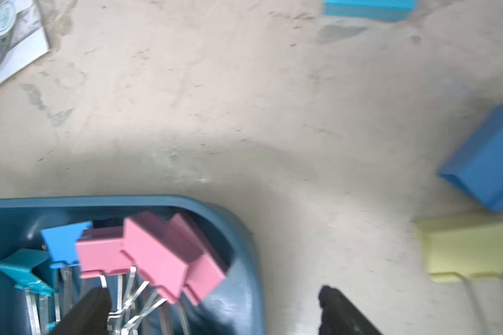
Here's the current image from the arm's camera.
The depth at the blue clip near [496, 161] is 15.4 cm.
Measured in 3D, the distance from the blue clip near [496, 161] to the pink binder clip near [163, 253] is 19.5 cm.
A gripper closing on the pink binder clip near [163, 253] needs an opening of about 5.0 cm.
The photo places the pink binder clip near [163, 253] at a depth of 18.0 cm.
